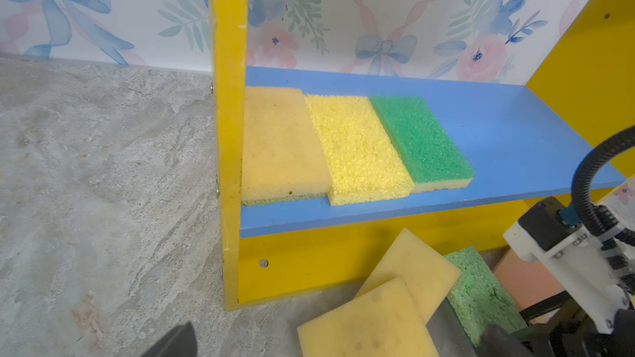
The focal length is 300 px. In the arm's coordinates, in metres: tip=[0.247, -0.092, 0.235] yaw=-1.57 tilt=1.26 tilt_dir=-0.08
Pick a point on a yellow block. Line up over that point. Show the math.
Yellow block: at (412, 261)
Spot straight below the gripper: below the image
Offset right in the image ≈ 0.124 m
Offset up in the image ≈ 0.126 m
Image right, in the arm's axes = (cos(yaw), sin(yaw)) = (cos(-1.57), sin(-1.57)) = (0.001, -1.000)
Image up, in the arm's axes = (-sin(yaw), cos(yaw)) = (1.000, 0.001)
Move = offset right * image right + offset up * image up = 0.124 * (0.001, -1.000) + 0.126 * (1.000, 0.001) = (0.126, -0.124) m
New position = tip + move = (0.247, -0.092) + (0.126, -0.124) = (0.373, -0.216) m
Length of the move = sqrt(0.126^2 + (-0.124)^2) = 0.177 m
Lined up before the move (within 0.02 m)? 0.177 >= 0.02, so no
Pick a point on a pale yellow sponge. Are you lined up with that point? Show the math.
Pale yellow sponge: at (371, 175)
Spot straight below the gripper: below the image
Offset right in the image ≈ 0.050 m
Offset up in the image ≈ 0.144 m
Image right, in the arm's axes = (cos(yaw), sin(yaw)) = (cos(-1.57), sin(-1.57)) = (0.001, -1.000)
Image up, in the arm's axes = (-sin(yaw), cos(yaw)) = (1.000, 0.001)
Move = offset right * image right + offset up * image up = 0.050 * (0.001, -1.000) + 0.144 * (1.000, 0.001) = (0.144, -0.050) m
New position = tip + move = (0.247, -0.092) + (0.144, -0.050) = (0.391, -0.142) m
Length of the move = sqrt(0.144^2 + (-0.050)^2) = 0.152 m
Lined up (within 0.02 m)? 0.152 >= 0.02, so no
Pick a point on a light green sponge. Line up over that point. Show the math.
Light green sponge: at (480, 298)
Spot straight below the gripper: below the image
Offset right in the image ≈ 0.200 m
Offset up in the image ≈ 0.100 m
Image right, in the arm's axes = (cos(yaw), sin(yaw)) = (cos(-1.57), sin(-1.57)) = (0.001, -1.000)
Image up, in the arm's axes = (-sin(yaw), cos(yaw)) = (1.000, 0.001)
Move = offset right * image right + offset up * image up = 0.200 * (0.001, -1.000) + 0.100 * (1.000, 0.001) = (0.100, -0.200) m
New position = tip + move = (0.247, -0.092) + (0.100, -0.200) = (0.347, -0.292) m
Length of the move = sqrt(0.100^2 + (-0.200)^2) = 0.224 m
Lined up before the move (within 0.02 m)? 0.224 >= 0.02, so no
